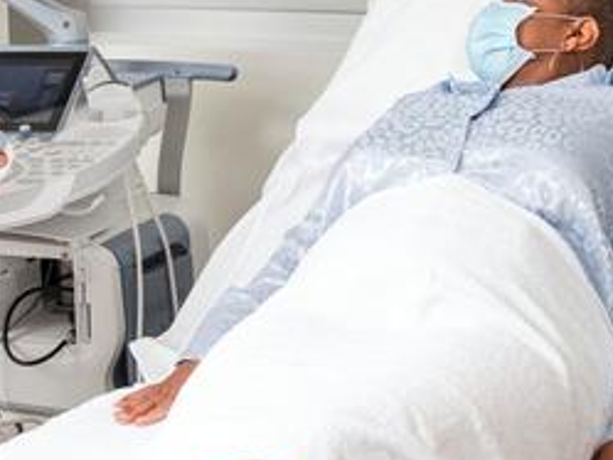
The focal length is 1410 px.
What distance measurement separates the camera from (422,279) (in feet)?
4.61

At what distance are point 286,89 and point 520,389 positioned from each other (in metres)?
1.53

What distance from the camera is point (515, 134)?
172 cm

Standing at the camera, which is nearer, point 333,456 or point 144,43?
point 333,456

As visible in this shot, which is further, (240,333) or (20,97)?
(20,97)

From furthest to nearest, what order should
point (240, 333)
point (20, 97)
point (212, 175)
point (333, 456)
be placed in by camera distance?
point (212, 175) > point (20, 97) > point (240, 333) > point (333, 456)

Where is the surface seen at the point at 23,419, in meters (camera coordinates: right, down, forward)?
(-0.41, 0.28, 2.11)

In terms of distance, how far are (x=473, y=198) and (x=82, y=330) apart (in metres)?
0.73

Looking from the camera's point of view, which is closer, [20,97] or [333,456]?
[333,456]

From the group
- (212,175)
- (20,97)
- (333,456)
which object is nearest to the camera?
(333,456)

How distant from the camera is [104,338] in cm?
204

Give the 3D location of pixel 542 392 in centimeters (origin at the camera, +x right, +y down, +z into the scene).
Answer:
(22, 15, 132)

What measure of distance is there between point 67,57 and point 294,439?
1.00 metres

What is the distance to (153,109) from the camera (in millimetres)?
2168

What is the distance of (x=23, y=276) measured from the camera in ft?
7.07

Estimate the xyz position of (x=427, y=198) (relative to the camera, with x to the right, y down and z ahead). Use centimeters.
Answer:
(13, -4, 155)

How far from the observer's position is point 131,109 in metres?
2.10

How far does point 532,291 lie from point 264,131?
1425 millimetres

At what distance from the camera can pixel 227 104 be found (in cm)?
282

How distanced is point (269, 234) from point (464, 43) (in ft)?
1.31

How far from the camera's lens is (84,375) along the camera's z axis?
204cm

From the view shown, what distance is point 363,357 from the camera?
126 centimetres

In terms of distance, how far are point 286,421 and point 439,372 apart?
0.16 m
